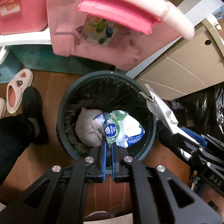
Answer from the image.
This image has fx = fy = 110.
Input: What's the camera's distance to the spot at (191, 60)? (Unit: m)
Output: 0.255
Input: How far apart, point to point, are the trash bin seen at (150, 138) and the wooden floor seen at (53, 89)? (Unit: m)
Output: 0.515
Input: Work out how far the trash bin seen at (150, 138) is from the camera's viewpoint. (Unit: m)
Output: 0.295
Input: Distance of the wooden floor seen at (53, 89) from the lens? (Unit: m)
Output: 0.504
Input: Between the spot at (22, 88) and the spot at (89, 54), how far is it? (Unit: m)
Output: 0.440
